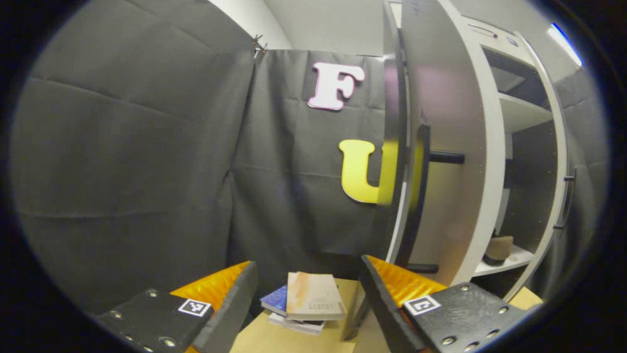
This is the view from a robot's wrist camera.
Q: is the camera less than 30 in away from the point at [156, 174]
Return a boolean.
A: true
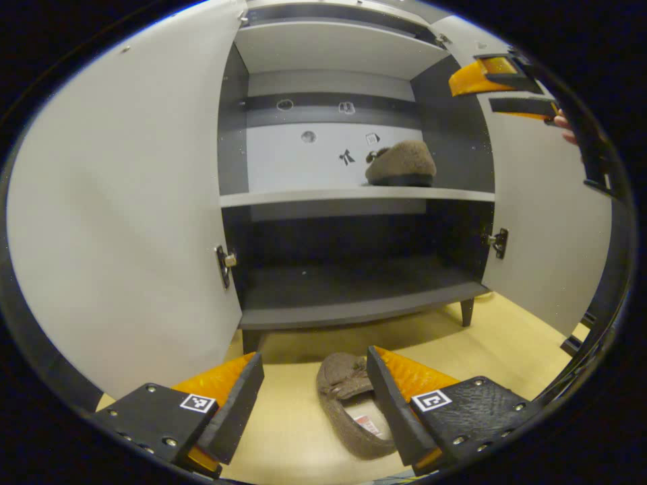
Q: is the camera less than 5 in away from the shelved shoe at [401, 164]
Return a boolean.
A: false
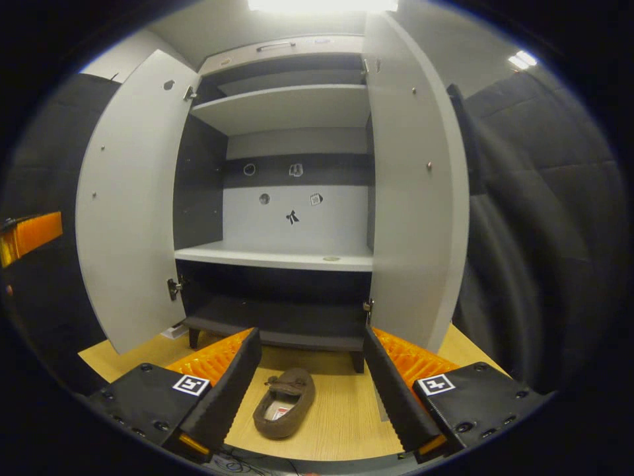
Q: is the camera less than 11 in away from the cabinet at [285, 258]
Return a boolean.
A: false
